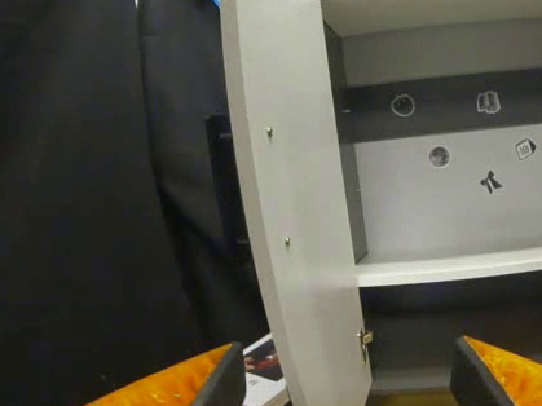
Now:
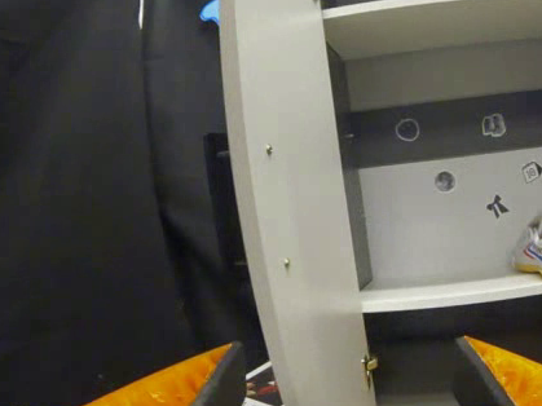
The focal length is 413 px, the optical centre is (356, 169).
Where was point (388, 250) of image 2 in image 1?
[383, 224]
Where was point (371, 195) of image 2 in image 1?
[367, 170]
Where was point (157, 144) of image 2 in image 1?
[153, 121]
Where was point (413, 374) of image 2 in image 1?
[408, 348]
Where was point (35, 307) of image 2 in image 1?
[37, 287]
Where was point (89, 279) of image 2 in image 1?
[89, 258]
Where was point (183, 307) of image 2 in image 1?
[181, 280]
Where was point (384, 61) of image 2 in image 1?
[381, 38]
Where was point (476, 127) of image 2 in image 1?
[471, 104]
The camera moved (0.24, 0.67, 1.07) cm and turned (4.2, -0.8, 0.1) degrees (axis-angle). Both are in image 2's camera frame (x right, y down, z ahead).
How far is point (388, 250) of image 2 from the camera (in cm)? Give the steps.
Same point in image 1: (383, 224)
Lens distortion: too large to triangulate
Estimated depth ≈ 69.8 cm
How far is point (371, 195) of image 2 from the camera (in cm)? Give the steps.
Same point in image 1: (367, 170)
Lens distortion: small
With the camera's turn undone = (367, 170) rotated by (-4.2, 0.8, -0.1) degrees = (373, 200)
Shift in y = 200 − 195 = 5 px, too small to triangulate
Estimated depth ≈ 70.3 cm
